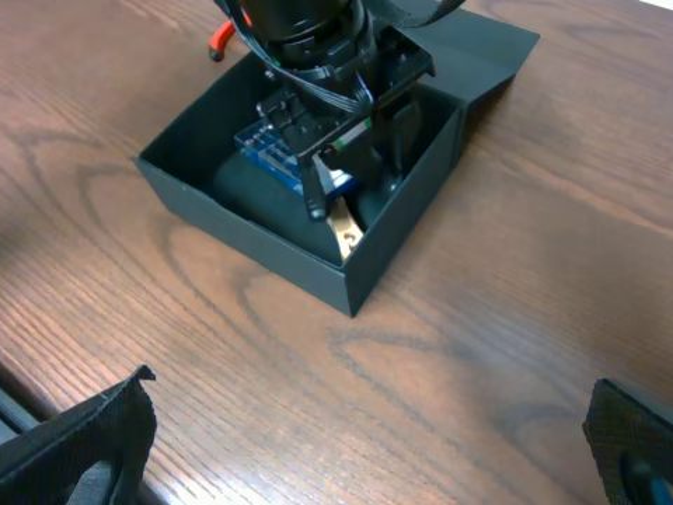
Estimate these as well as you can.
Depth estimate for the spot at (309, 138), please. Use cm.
27.8 centimetres

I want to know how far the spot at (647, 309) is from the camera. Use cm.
34.8 centimetres

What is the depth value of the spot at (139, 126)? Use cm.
49.1 centimetres

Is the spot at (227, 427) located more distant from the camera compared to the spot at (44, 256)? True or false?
false

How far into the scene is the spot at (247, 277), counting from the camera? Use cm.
39.2 centimetres

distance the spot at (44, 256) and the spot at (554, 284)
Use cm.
44.4 centimetres

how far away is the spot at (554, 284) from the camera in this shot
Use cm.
36.6 centimetres

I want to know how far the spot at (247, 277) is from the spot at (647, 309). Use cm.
32.9 centimetres

